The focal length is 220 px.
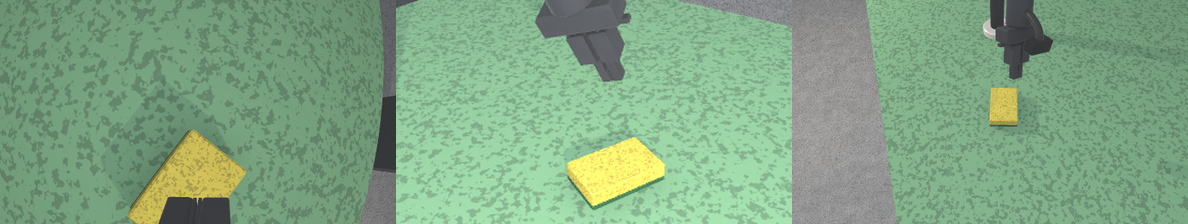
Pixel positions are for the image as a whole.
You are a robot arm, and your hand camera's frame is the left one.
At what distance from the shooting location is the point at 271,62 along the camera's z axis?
24.5cm

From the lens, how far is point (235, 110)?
0.231 m

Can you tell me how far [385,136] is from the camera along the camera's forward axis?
38.36 inches

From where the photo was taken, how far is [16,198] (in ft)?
0.572

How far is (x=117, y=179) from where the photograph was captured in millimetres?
201

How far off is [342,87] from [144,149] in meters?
0.280

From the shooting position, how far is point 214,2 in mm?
239

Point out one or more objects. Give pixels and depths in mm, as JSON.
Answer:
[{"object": "sponge", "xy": [187, 178], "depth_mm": 189}]

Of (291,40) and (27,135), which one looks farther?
(291,40)

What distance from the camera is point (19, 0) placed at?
19.3cm

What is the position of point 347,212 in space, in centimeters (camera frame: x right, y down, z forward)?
(22.5, 15.4, 25.0)

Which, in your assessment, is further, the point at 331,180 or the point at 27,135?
the point at 331,180

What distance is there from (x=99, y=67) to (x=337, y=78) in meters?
0.306

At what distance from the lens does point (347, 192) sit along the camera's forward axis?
0.252 meters

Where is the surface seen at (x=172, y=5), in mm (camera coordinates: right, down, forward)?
(-32, -123, 229)

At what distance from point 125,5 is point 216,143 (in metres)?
0.186

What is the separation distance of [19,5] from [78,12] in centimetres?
9.9
